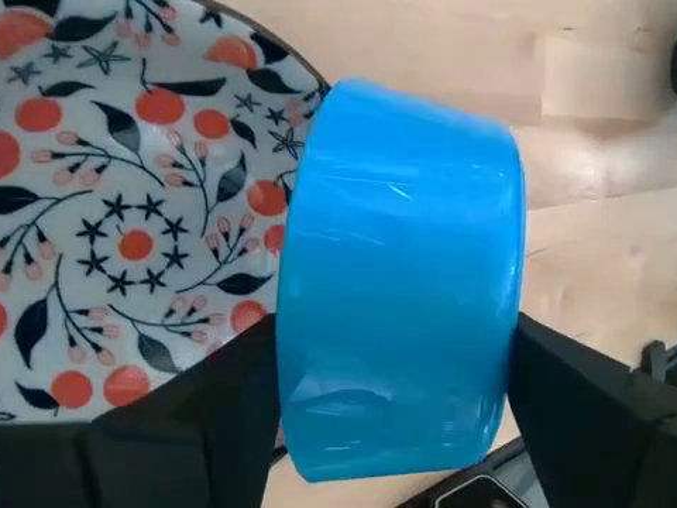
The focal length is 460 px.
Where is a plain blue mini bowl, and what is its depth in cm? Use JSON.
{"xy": [399, 273], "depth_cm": 8.7}
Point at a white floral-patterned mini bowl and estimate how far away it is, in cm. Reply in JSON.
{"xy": [105, 115], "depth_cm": 11.9}
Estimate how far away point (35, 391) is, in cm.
11.7
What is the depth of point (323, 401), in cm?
9.4
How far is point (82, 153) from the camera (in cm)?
12.2
